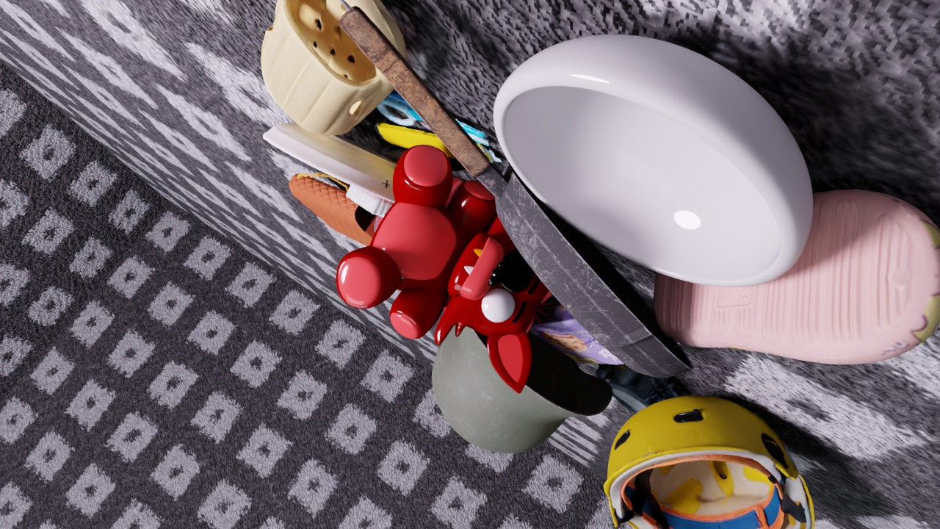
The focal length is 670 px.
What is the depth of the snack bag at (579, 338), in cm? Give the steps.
Opposite edges: (549, 298), (622, 365)
Physical size across the line of sight ≈ 10.8 cm
Apparent size = √((622 - 549)² + (365 - 298)²) = 99 px
Distance = focal length · physical size / apparent size = 670 · 10.8 / 99 = 73.1 cm
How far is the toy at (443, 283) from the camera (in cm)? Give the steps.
Opposite edges: (338, 263), (529, 373)
Physical size across the line of sight ≈ 19.9 cm
Apparent size = √((529 - 338)² + (373 - 263)²) = 220 px
Distance = focal length · physical size / apparent size = 670 · 19.9 / 220 = 60.6 cm
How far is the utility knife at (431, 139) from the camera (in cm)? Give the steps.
Opposite edges: (378, 132), (498, 158)
Physical size across the line of sight ≈ 11.3 cm
Apparent size = √((498 - 378)² + (158 - 132)²) = 123 px
Distance = focal length · physical size / apparent size = 670 · 11.3 / 123 = 61.6 cm
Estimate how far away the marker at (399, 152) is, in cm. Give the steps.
Opposite edges: (382, 153), (463, 167)
Physical size across the line of sight ≈ 8.1 cm
Apparent size = √((463 - 382)² + (167 - 153)²) = 82 px
Distance = focal length · physical size / apparent size = 670 · 8.1 / 82 = 66.2 cm
